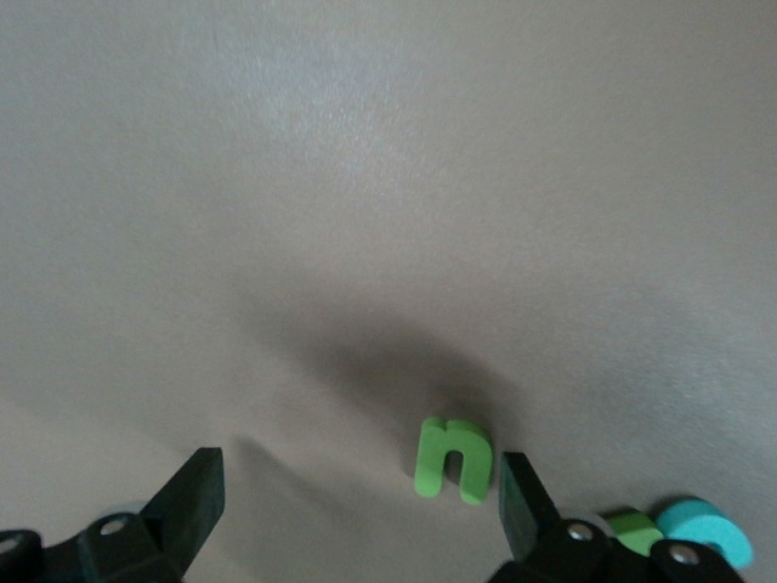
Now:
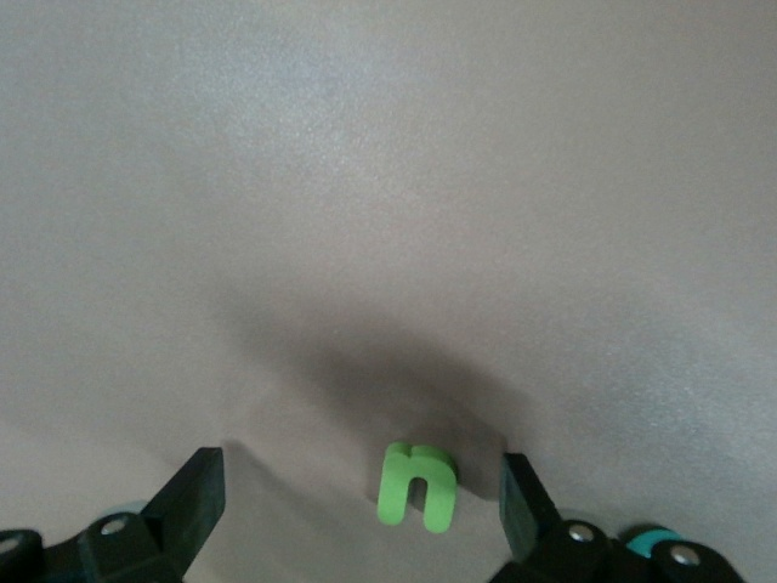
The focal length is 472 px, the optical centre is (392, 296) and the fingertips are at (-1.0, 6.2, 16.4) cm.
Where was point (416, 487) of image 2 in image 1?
[452, 460]
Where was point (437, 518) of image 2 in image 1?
[473, 489]
